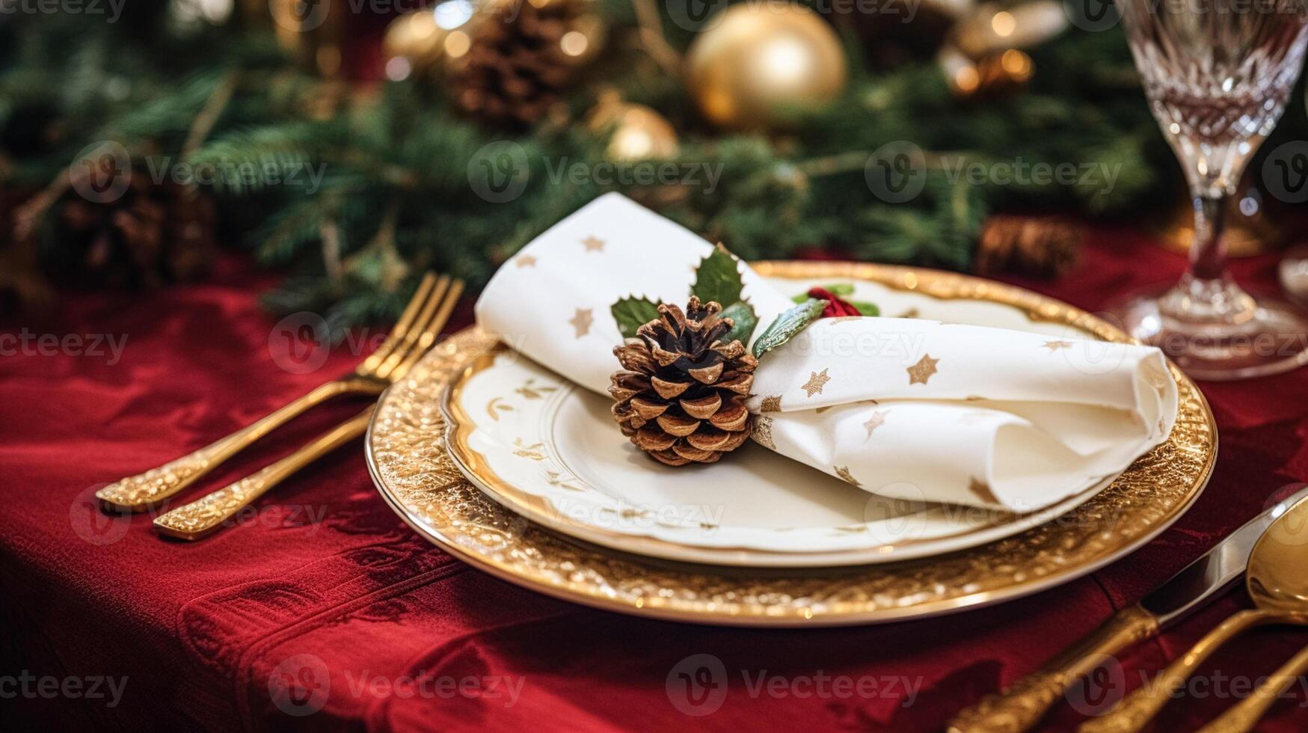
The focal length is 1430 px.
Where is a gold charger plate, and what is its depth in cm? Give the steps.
Location: (778, 589)
Opposite edges: (392, 504), (1203, 485)
Size in pixels = sqrt((1203 - 392)**2 + (504 - 485)**2) = 811 px
Physical size ~ 26.7 cm
Depth = focal length * physical size / size in pixels = 1430 * 26.7 / 811 = 47.1 cm
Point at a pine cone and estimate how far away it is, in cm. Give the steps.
Location: (684, 387)
Opposite edges: (683, 465), (692, 298)
Size in pixels = sqrt((692 - 683)**2 + (465 - 298)**2) = 167 px
Physical size ~ 6.3 cm
Depth = focal length * physical size / size in pixels = 1430 * 6.3 / 167 = 53.9 cm
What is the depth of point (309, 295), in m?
0.784
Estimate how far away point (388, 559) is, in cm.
53.3
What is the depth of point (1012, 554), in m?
0.466
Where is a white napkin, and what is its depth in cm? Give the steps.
Location: (853, 372)
Opposite edges: (492, 277), (1161, 440)
Size in pixels = sqrt((1161 - 492)**2 + (440 - 277)**2) = 689 px
Physical size ~ 24.3 cm
Depth = focal length * physical size / size in pixels = 1430 * 24.3 / 689 = 50.4 cm
